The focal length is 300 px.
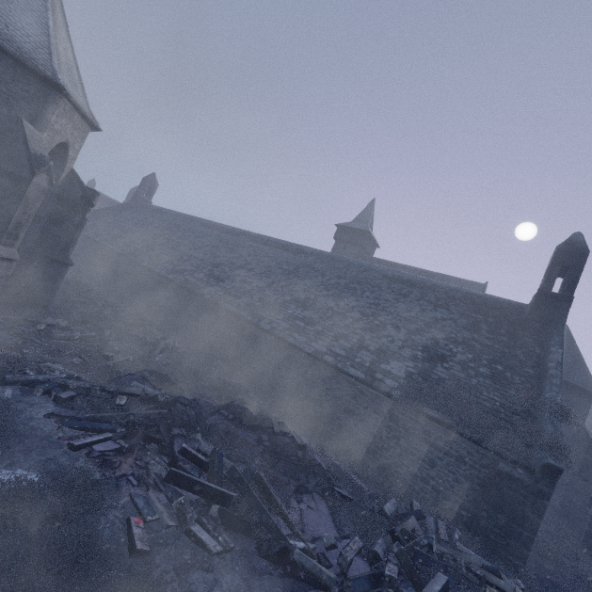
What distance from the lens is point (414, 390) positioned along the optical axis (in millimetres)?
10424

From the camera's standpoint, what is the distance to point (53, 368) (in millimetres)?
8149

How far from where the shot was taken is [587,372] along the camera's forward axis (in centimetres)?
2136

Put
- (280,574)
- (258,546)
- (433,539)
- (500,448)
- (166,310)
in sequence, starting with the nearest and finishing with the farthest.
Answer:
(280,574)
(258,546)
(433,539)
(500,448)
(166,310)

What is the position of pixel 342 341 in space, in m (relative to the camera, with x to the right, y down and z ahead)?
(2.05, 2.00, 13.49)

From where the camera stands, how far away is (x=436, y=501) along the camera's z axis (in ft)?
31.3

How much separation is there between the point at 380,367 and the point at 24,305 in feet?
45.5

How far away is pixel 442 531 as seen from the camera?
8132 millimetres

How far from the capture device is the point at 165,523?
16.6ft

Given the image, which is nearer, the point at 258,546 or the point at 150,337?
the point at 258,546

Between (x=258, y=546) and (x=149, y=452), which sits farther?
(x=149, y=452)

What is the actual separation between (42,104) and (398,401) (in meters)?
14.7

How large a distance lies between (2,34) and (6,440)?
34.1ft

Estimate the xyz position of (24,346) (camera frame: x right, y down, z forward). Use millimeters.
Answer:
(-7768, 1445, 8645)

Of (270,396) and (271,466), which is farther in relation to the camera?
(270,396)

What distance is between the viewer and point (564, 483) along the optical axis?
66.0 feet

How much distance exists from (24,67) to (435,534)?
1690cm

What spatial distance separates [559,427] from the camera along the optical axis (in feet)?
30.1

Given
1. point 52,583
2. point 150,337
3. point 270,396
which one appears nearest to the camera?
point 52,583

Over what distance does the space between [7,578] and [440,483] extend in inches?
409

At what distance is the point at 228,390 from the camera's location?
11.2 meters

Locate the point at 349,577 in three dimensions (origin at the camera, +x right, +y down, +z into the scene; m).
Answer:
(0.96, 5.04, 5.45)

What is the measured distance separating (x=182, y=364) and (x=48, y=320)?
181 inches
